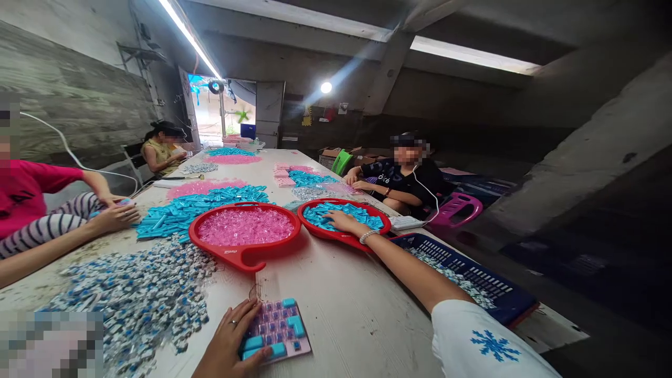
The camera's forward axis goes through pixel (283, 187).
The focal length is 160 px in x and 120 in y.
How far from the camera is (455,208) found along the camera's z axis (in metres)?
1.71

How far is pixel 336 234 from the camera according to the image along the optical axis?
0.50 metres

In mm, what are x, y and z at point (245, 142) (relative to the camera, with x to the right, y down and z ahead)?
(-520, -826, 2256)

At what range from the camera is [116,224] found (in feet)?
1.80

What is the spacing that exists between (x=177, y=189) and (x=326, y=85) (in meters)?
3.82

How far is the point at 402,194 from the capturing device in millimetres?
893

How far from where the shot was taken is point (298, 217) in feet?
1.89

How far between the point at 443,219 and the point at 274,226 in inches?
75.03

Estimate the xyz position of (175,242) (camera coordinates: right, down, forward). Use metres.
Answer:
(-0.338, 0.226, 0.516)

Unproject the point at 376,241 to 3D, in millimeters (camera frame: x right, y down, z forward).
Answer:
(221, 169, 387)

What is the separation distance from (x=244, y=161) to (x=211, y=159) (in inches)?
12.19

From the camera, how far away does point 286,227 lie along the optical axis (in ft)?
1.82

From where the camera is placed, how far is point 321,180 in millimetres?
1153

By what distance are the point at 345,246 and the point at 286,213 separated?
25.7 centimetres

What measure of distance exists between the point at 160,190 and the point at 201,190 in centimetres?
26.7

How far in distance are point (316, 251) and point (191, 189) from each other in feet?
2.39

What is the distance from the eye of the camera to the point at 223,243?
1.509 ft

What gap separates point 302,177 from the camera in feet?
3.83
